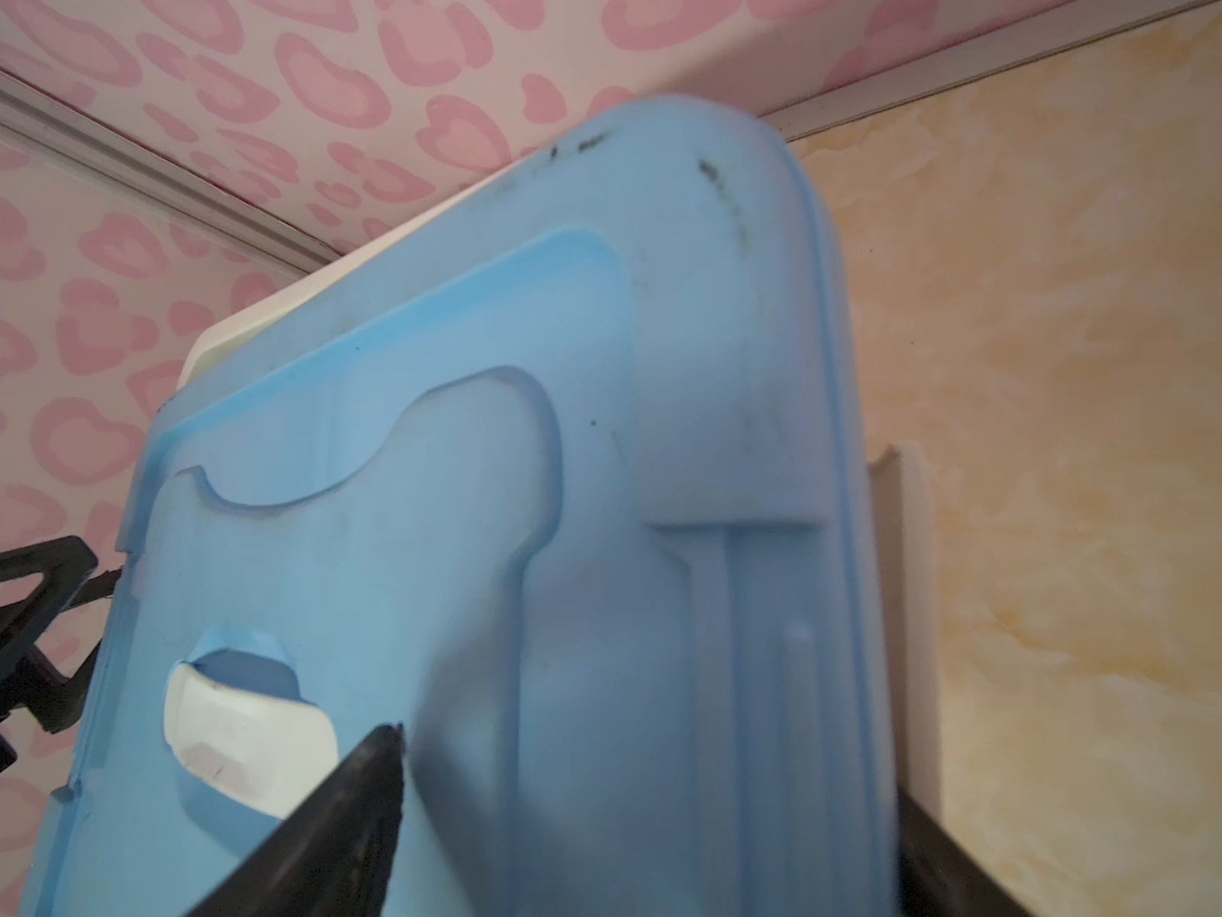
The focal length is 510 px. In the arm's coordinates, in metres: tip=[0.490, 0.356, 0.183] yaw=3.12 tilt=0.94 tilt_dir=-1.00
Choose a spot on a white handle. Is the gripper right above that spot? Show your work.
White handle: pixel (244, 738)
Where the gripper would land: (595, 754)
Gap right in the picture ~ -0.101 m
Gap up in the picture ~ -0.006 m, ignoring height (the point only appears above the landing spot because of the viewpoint)
Picture right, in the arm's axes = (cos(yaw), sin(yaw)) = (cos(3.12), sin(3.12)) = (-1.000, 0.022)
Picture up, in the arm's axes = (-sin(yaw), cos(yaw)) = (-0.022, -1.000)
Move = gap right * picture right + gap up * picture up = -0.101 * (-1.000, 0.022) + (-0.006) * (-0.022, -1.000) = (0.101, 0.004) m
Goal = tip + move = (0.490, 0.356) + (0.101, 0.004) = (0.591, 0.360) m
Distance to move = sqrt(0.101**2 + 0.004**2) = 0.101 m
Lined up (within 0.02 m)? 0.101 >= 0.02, so no
